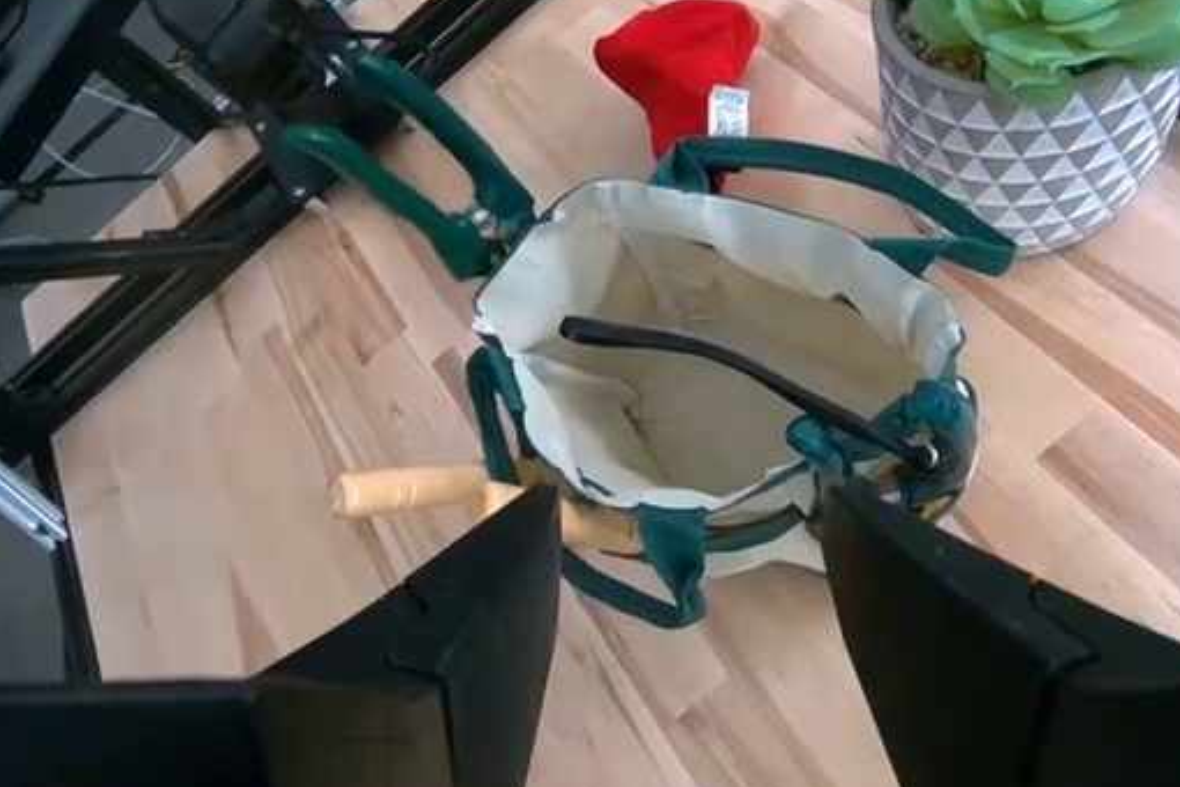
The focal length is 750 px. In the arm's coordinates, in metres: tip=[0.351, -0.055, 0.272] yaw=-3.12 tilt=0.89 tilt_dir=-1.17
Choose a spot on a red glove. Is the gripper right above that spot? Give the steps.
Red glove: pixel (676, 61)
Where the gripper would land: (913, 668)
Offset right in the picture ~ -0.076 m
Offset up in the picture ~ 0.337 m
Picture right, in the arm's axes = (cos(yaw), sin(yaw)) = (cos(-3.12), sin(-3.12)) = (-1.000, -0.022)
Picture up, in the arm's axes = (-sin(yaw), cos(yaw)) = (0.022, -1.000)
Move = offset right * picture right + offset up * picture up = -0.076 * (-1.000, -0.022) + 0.337 * (0.022, -1.000) = (0.083, -0.335) m
New position = tip + move = (0.351, -0.055) + (0.083, -0.335) = (0.434, -0.390) m
Length of the move = sqrt(0.083**2 + (-0.335)**2) = 0.345 m
Lined up (within 0.02 m)? 0.345 >= 0.02, so no
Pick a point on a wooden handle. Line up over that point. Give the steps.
Wooden handle: pixel (424, 489)
Where the gripper would land: (913, 668)
Offset right in the picture ~ -0.149 m
Offset up in the picture ~ 0.055 m
Picture right, in the arm's axes = (cos(yaw), sin(yaw)) = (cos(-3.12), sin(-3.12)) = (-1.000, -0.022)
Picture up, in the arm's axes = (-sin(yaw), cos(yaw)) = (0.022, -1.000)
Move = offset right * picture right + offset up * picture up = -0.149 * (-1.000, -0.022) + 0.055 * (0.022, -1.000) = (0.150, -0.052) m
New position = tip + move = (0.351, -0.055) + (0.150, -0.052) = (0.501, -0.107) m
Length of the move = sqrt(0.150**2 + (-0.052)**2) = 0.159 m
Already lined up (within 0.02 m)? 0.159 >= 0.02, so no
